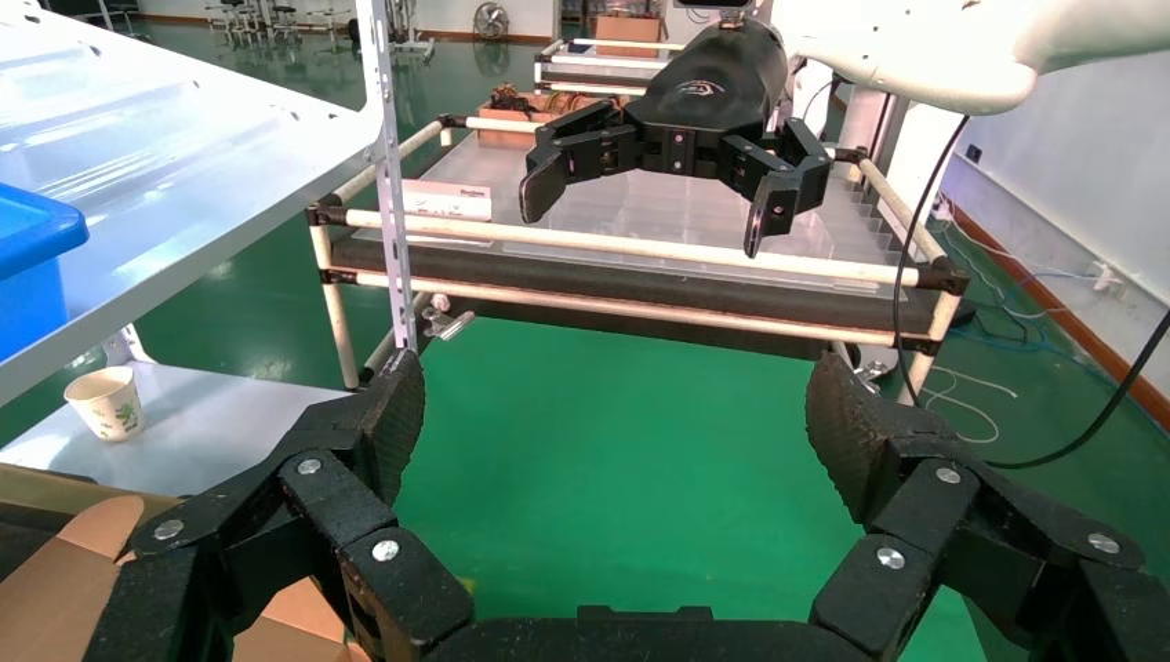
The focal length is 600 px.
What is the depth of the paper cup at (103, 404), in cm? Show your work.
Actual size ~ 9.4 cm
Endpoints: (96, 371), (112, 440)
Size in pixels = sqrt((112 - 96)**2 + (440 - 371)**2) = 71 px
Distance from the camera = focal length * actual size / size in pixels = 600 * 9.4 / 71 = 79.4 cm
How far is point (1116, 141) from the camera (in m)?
2.234
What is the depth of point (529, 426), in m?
0.660
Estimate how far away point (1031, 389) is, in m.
2.091
